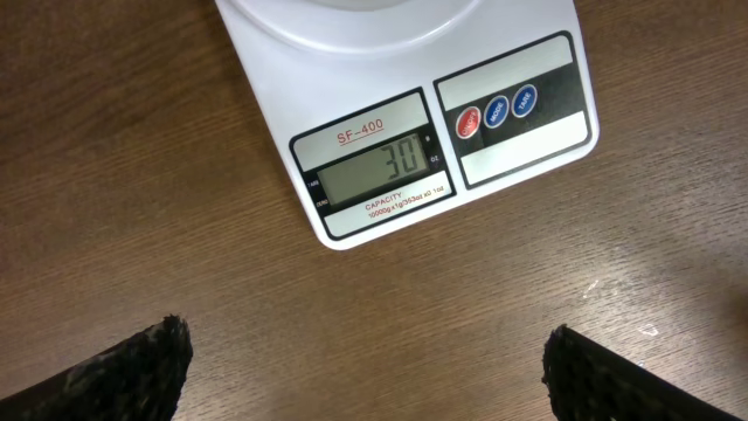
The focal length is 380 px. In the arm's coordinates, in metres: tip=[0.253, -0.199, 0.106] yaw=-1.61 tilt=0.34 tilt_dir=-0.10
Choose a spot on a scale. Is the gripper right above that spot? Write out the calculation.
Scale: at (424, 94)
Where the gripper would land: (367, 248)
Offset right in the picture ≈ 0.025 m
Offset up in the picture ≈ 0.080 m
Picture right, in the arm's axes = (cos(yaw), sin(yaw)) = (cos(-1.61), sin(-1.61)) = (-0.039, -0.999)
Picture up, in the arm's axes = (-sin(yaw), cos(yaw)) = (0.999, -0.039)
Move = offset right × picture right + offset up × picture up = 0.025 × (-0.039, -0.999) + 0.080 × (0.999, -0.039) = (0.079, -0.028) m
New position = tip + move = (0.253, -0.199) + (0.079, -0.028) = (0.332, -0.227) m
Length of the move = √(0.079² + (-0.028)²) = 0.084 m
Lined up (within 0.02 m)? 0.084 ≥ 0.02, so no
